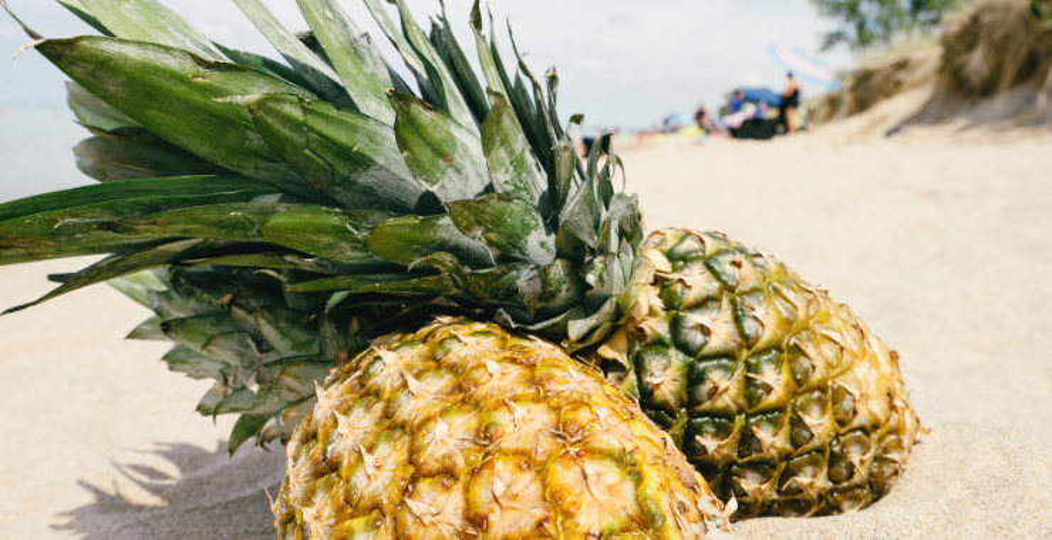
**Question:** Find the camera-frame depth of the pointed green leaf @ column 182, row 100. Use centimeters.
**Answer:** 26.5

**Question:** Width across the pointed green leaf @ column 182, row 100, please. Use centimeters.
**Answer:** 3.3

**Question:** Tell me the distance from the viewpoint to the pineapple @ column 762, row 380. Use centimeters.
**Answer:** 29.9

